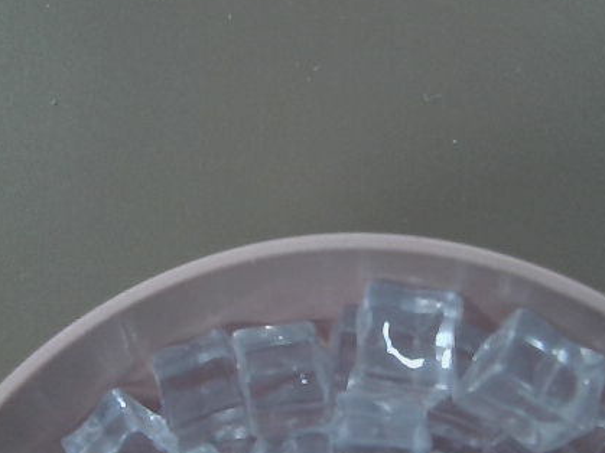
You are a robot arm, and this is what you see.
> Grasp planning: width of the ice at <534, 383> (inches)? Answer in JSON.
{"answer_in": 1.2}
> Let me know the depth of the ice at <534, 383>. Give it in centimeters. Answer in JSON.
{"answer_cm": 15.4}
